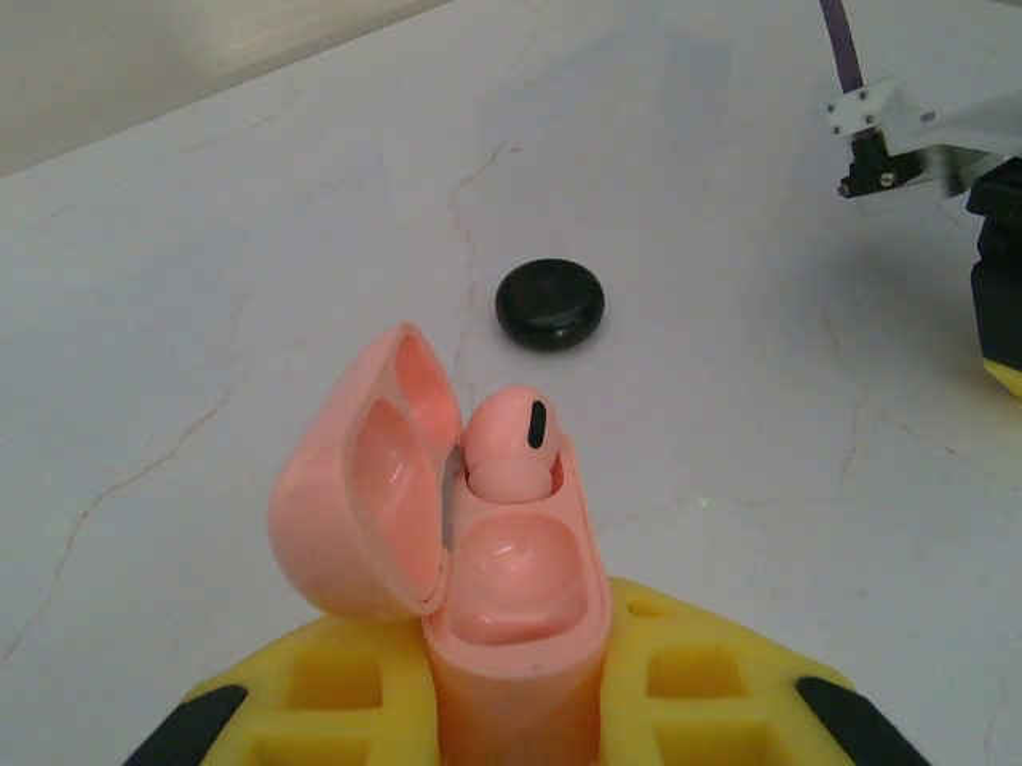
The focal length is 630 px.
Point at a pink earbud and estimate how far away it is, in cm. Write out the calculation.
Position in the image: (513, 434)
Opposite edges: (463, 445), (558, 445)
Size in pixels = 558 - 463 = 95 px
Real size ≈ 1.4 cm
Distance = focal length * real size / size in pixels = 630 * 1.4 / 95 = 9.3 cm
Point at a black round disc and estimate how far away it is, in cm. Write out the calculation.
Position in the image: (548, 299)
Opposite edges: (495, 304), (604, 304)
Size in pixels = 604 - 495 = 109 px
Real size ≈ 4.9 cm
Distance = focal length * real size / size in pixels = 630 * 4.9 / 109 = 28.3 cm
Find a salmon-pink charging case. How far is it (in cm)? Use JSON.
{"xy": [513, 605], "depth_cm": 6.9}
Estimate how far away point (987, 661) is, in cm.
19.0
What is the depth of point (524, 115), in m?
0.420
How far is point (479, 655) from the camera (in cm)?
6.3
